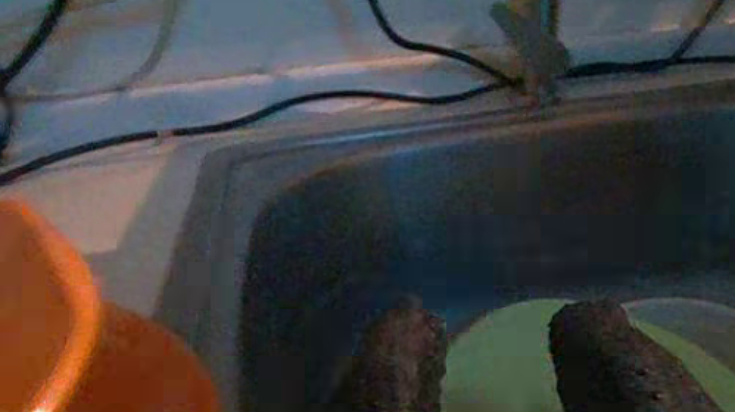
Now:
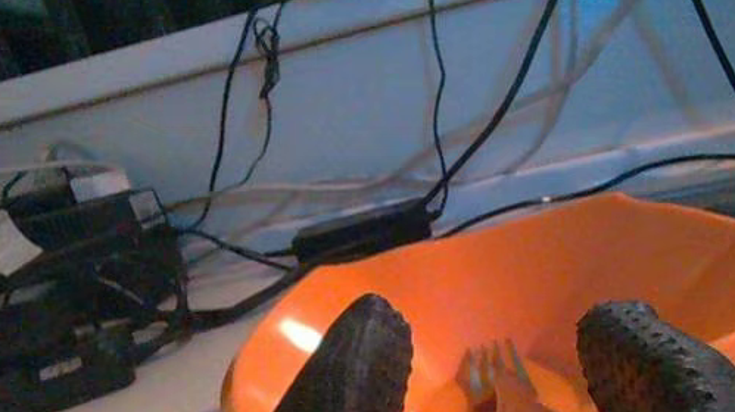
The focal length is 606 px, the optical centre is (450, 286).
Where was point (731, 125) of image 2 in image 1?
[393, 60]
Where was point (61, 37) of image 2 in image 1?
out of view
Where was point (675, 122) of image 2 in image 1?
[333, 48]
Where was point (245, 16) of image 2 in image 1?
out of view
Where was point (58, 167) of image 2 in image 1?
out of view
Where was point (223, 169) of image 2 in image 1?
out of view
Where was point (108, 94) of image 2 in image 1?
out of view
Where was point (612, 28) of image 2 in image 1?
out of view
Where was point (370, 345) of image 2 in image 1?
on the gripper
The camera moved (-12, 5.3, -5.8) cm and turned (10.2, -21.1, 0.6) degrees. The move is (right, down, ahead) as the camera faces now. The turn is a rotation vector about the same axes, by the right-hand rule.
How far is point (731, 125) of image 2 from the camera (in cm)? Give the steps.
Same point in image 1: (393, 60)
Lens distortion: small
Corrected for the turn = (393, 60) rotated by (-10.2, 21.1, -0.6) degrees = (617, 172)
Parallax in x = 617 - 731 = -114 px
Pixels from centre = 617 - 450 = 167 px
Depth = (focal length * move right - pixels from centre * move ahead) / parallax = (606 * (-12) - 167 * (-5.8)) / (-114) = (-7272 - (-968.6)) / (-114) = -6303.4 / (-114) = 55.3 cm
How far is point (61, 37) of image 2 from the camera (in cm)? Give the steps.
Same point in image 1: out of view, so can't triangulate
Depth by eye: about 63.2 cm
